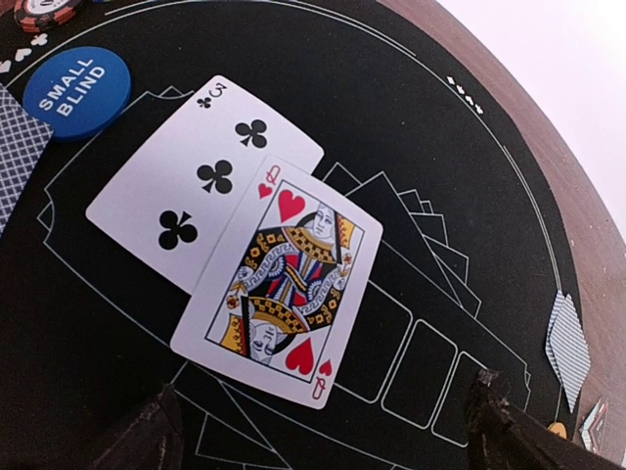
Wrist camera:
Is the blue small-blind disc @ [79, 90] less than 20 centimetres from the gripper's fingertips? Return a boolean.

True

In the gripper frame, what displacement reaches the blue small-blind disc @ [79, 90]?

9.8 centimetres to the left, then 9.8 centimetres up, then 5.3 centimetres forward

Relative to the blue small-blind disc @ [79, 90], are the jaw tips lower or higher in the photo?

Lower

